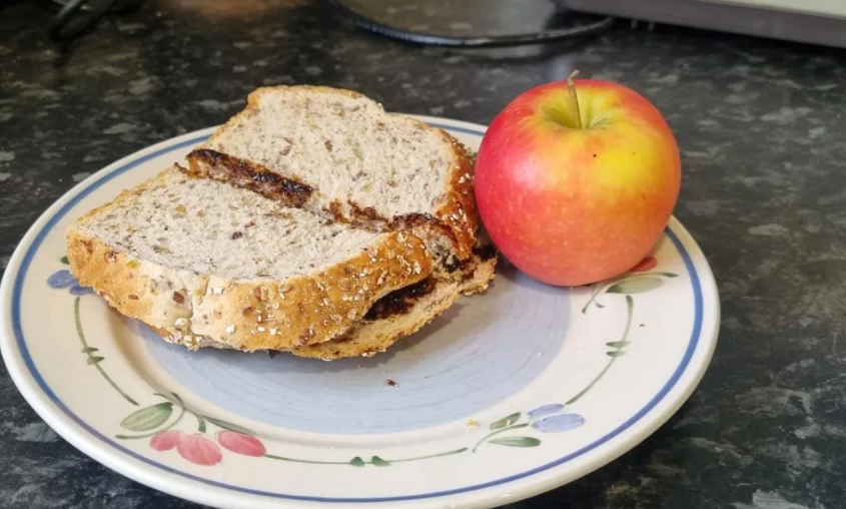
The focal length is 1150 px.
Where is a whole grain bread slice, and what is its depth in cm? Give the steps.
Location: (234, 264)
Edge pixels: (69, 245), (427, 276)
Span in the image = sqrt((427 - 69)^2 + (276 - 245)^2) = 359 px
Physical span ≈ 11.8 cm
Distance from the camera = focal length * physical span / span in the image = 1150 * 11.8 / 359 = 37.8 cm
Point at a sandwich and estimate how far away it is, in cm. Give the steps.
Location: (294, 230)
Edge pixels: (69, 261), (472, 206)
Span in the image = sqrt((472 - 69)^2 + (261 - 206)^2) = 407 px
Physical span ≈ 14.1 cm
Distance from the camera = focal length * physical span / span in the image = 1150 * 14.1 / 407 = 39.8 cm
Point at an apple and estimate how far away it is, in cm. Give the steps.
Location: (577, 179)
Edge pixels: (515, 264), (641, 95)
Span in the image = sqrt((641 - 515)^2 + (264 - 95)^2) = 211 px
Physical span ≈ 7.0 cm
Distance from the camera = focal length * physical span / span in the image = 1150 * 7.0 / 211 = 38.2 cm
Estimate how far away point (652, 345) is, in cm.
36.8
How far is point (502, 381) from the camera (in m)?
0.37
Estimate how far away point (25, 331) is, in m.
0.36
